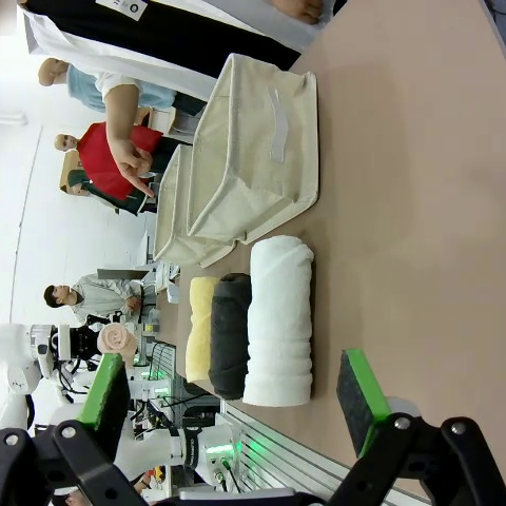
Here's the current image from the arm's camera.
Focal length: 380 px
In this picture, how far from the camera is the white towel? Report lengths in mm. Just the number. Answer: 445
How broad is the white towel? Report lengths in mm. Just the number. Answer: 80
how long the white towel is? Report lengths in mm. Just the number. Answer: 207
